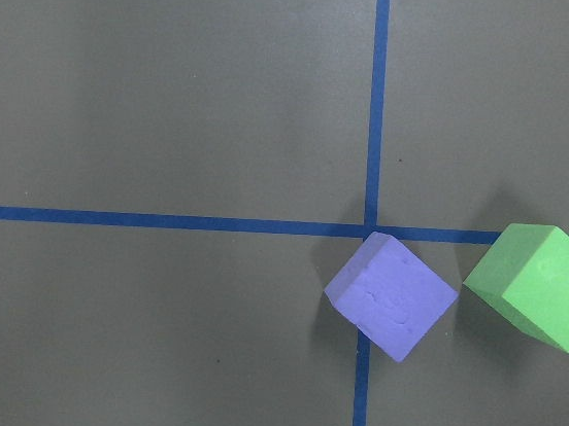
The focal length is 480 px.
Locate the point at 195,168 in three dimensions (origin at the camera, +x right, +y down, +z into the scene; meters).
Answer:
(-0.068, -0.034, 0.362)

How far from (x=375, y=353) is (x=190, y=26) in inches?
11.38

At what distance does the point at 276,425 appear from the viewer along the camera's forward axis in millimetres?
367

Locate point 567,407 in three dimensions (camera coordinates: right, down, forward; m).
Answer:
(0.221, 0.153, 0.373)

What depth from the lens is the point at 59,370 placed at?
362 millimetres

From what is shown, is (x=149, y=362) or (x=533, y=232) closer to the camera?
(x=533, y=232)

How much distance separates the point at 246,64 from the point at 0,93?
0.614 feet

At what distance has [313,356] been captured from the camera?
0.367 meters

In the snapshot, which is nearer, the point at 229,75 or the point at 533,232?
the point at 533,232

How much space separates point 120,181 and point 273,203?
11.7cm

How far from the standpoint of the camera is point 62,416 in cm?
36.2

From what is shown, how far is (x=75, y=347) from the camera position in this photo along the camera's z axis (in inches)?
14.25

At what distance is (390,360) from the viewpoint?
368mm

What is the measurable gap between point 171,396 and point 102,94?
0.773 ft

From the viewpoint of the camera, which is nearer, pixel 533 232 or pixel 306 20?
pixel 533 232

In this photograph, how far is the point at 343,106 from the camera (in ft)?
1.197

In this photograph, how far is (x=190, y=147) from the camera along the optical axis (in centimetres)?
36.2

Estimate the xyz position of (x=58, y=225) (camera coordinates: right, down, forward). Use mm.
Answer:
(-171, 10, 360)

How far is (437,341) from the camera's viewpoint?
369 millimetres

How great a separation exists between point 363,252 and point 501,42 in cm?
20.0

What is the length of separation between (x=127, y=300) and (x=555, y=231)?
0.306 m
